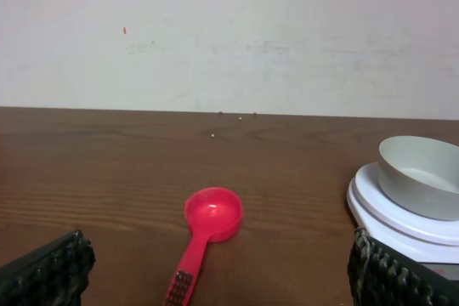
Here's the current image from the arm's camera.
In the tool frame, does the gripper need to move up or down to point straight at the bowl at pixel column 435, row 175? To aim directly at the bowl at pixel column 435, row 175, the end effector must shift, in its own frame, down.
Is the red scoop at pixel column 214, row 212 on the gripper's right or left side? Pretty sure it's left.
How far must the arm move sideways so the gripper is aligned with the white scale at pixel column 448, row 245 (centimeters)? Roughly 23.0 cm to the right.
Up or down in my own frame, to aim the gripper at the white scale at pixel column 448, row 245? The gripper should go down.
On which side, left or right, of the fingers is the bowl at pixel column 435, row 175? Right for the bowl at pixel column 435, row 175.
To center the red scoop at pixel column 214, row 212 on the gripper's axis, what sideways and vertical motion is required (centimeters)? Go 1.0 cm to the left and 13.3 cm down.
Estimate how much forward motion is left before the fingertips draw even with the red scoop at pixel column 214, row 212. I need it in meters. 0.192 m more.
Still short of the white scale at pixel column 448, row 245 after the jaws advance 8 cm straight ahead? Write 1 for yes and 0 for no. 1
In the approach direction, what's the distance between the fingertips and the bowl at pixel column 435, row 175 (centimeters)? That'd be 23.2 cm.
